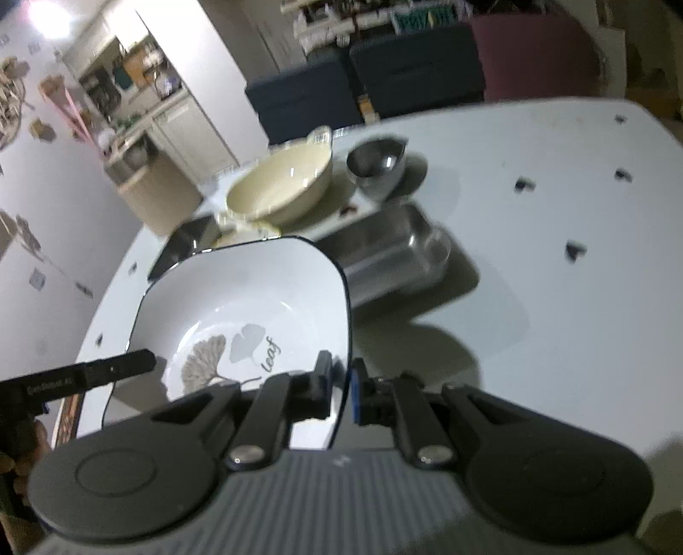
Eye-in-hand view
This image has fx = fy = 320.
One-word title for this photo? Dishes
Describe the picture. A black gripper is at a white-rimmed dish with a leaf design, with a cream oval dish, metal containers and dark chairs around a white table behind it.
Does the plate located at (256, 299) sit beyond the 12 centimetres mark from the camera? yes
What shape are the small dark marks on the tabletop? Heart-shaped
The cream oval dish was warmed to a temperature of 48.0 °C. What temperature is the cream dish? 48.0 °C
